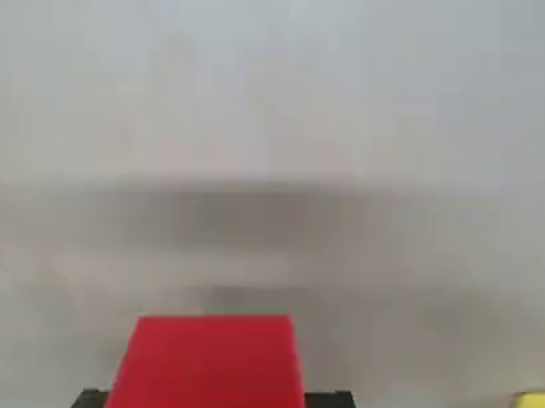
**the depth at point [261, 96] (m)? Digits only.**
0.228

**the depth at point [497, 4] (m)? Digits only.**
0.225

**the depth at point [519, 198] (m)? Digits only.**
0.242

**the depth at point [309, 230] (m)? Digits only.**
0.241

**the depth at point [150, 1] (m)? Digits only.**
0.218

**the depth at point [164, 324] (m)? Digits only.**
0.147

